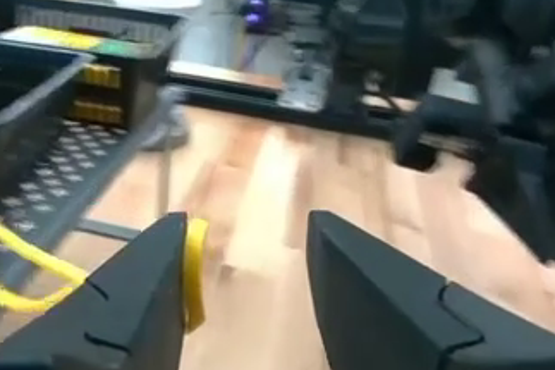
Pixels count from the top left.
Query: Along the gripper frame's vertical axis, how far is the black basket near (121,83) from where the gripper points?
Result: 1.1 in down
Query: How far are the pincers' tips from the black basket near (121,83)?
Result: 8.9 in
